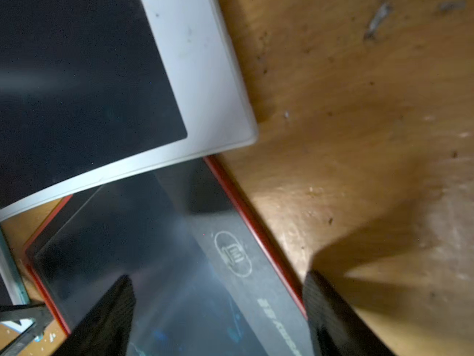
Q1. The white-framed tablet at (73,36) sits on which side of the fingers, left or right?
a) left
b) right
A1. a

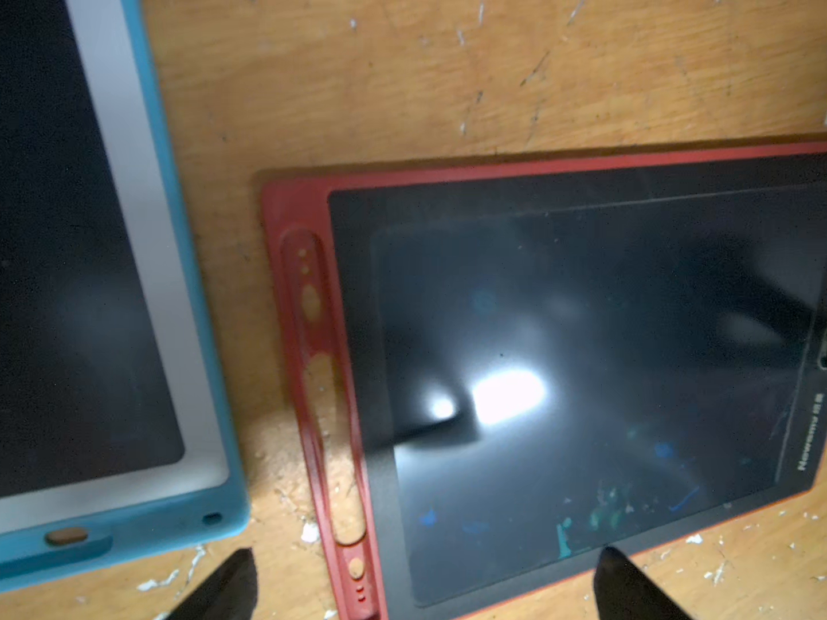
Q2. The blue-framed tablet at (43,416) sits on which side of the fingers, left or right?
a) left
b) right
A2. a

